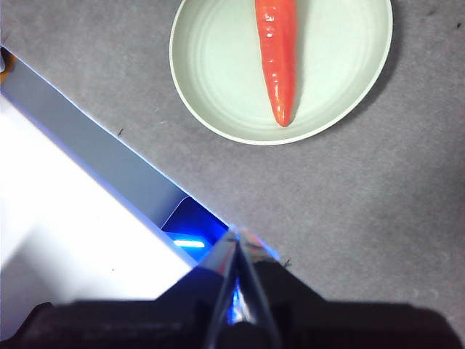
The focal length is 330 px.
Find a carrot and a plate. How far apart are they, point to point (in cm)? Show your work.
Carrot: at (280, 59), depth ≈ 28.9 cm
Plate: at (219, 65), depth ≈ 32.6 cm
Offset in the image plane ≈ 5.6 cm
Depth offset = 32.6 - 28.9 = 3.7 cm
Distance = sqrt(offset in the image plane^2 + depth offset^2) = sqrt(5.6^2 + 3.7^2) = 6.7 cm
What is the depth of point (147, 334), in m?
0.053
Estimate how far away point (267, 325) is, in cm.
7.7
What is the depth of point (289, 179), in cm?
29.5
